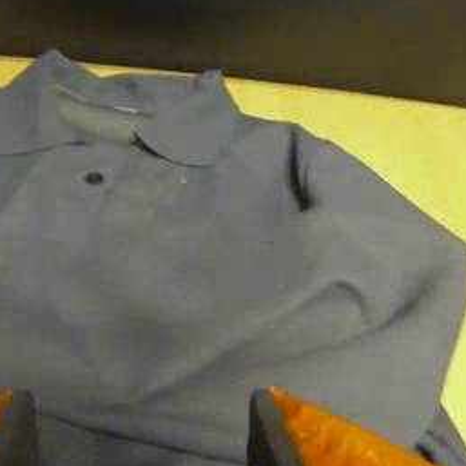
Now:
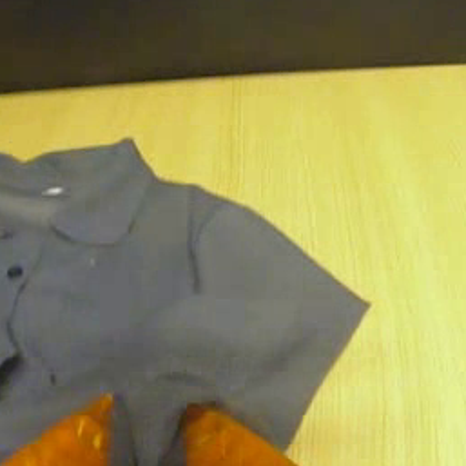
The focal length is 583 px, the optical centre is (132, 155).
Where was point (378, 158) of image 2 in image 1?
out of view
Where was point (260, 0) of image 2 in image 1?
out of view
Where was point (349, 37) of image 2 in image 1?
[438, 62]
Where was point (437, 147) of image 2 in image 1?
out of view
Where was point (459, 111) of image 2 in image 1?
out of view
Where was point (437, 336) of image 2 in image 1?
out of view
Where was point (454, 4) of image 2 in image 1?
out of view
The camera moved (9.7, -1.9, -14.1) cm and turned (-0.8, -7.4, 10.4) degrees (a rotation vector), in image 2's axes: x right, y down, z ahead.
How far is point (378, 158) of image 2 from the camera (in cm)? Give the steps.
In image 1: out of view, so can't triangulate
Depth ~ 50.7 cm
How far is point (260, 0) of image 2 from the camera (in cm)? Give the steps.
In image 1: out of view, so can't triangulate
Depth ~ 59.0 cm
